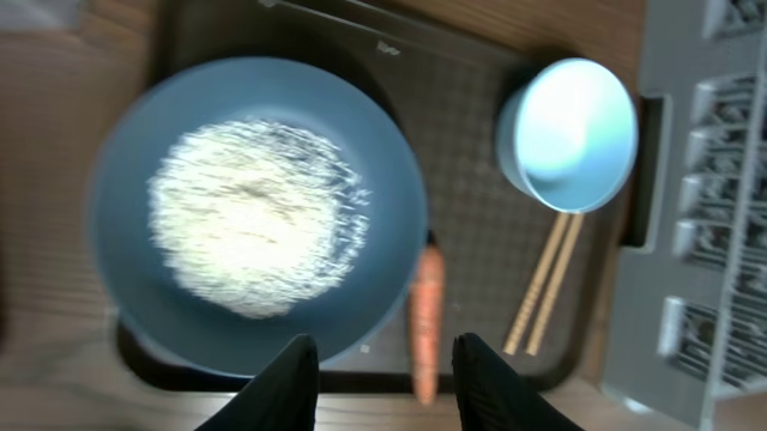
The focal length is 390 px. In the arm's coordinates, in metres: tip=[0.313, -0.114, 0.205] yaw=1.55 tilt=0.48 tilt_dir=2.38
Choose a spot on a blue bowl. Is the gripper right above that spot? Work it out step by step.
Blue bowl: pixel (235, 89)
Going straight down, the gripper lands at: (292, 230)
Gap right in the picture ≈ -0.037 m
Gap up in the picture ≈ 0.096 m
Picture right, in the arm's axes = (cos(yaw), sin(yaw)) = (cos(1.55), sin(1.55)) = (0.021, 1.000)
Picture up, in the arm's axes = (-sin(yaw), cos(yaw)) = (-1.000, 0.021)
Move = gap right · picture right + gap up · picture up = -0.037 · (0.021, 1.000) + 0.096 · (-1.000, 0.021) = (-0.097, -0.035) m
Goal = tip + move = (0.313, -0.114) + (-0.097, -0.035) = (0.216, -0.149) m
Length of the move = √((-0.097)² + (-0.035)²) = 0.103 m
Lined up (within 0.02 m)? 0.103 ≥ 0.02, so no
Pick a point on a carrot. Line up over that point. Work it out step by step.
Carrot: pixel (427, 291)
Going straight down, the gripper lands at: (292, 230)
Gap right in the picture ≈ 0.101 m
Gap up in the picture ≈ -0.050 m
Picture right, in the arm's axes = (cos(yaw), sin(yaw)) = (cos(1.55), sin(1.55)) = (0.021, 1.000)
Picture up, in the arm's axes = (-sin(yaw), cos(yaw)) = (-1.000, 0.021)
Move = gap right · picture right + gap up · picture up = 0.101 · (0.021, 1.000) + (-0.050) · (-1.000, 0.021) = (0.052, 0.100) m
Goal = tip + move = (0.313, -0.114) + (0.052, 0.100) = (0.365, -0.014) m
Length of the move = √(0.052² + 0.100²) = 0.113 m
Lined up before moving (within 0.02 m)? 0.113 ≥ 0.02, so no
